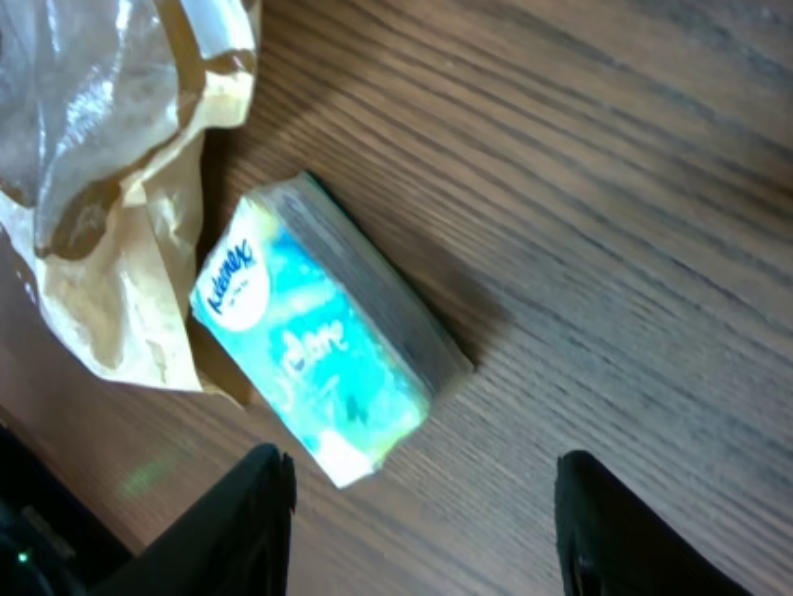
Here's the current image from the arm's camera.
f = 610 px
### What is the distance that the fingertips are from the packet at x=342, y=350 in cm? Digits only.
6.4

